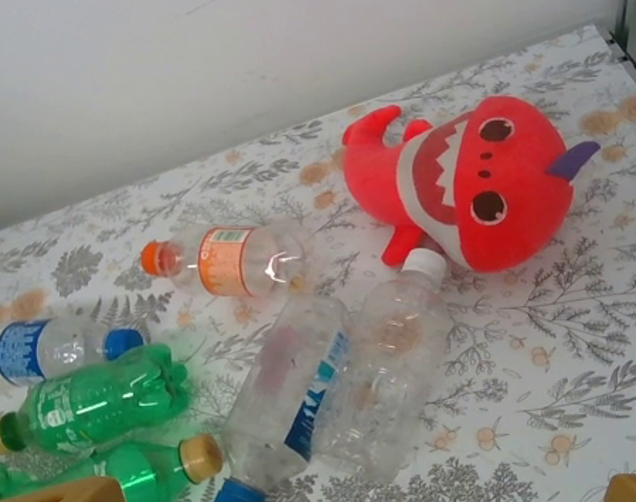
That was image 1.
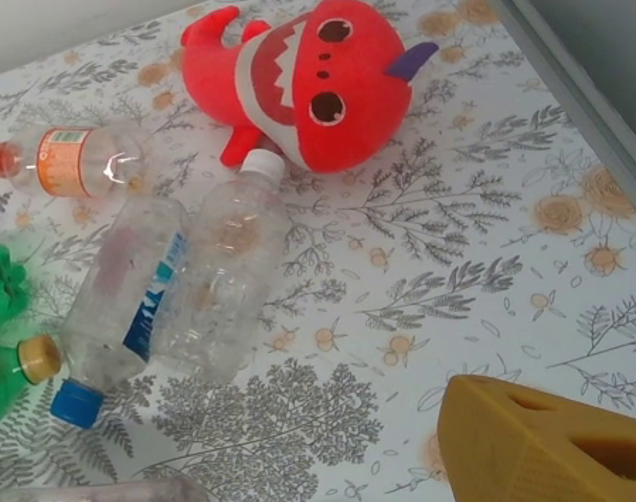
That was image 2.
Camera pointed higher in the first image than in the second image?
yes
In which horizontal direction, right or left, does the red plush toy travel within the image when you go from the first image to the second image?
left
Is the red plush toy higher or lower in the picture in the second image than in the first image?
higher
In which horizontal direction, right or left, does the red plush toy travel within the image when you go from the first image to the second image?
left
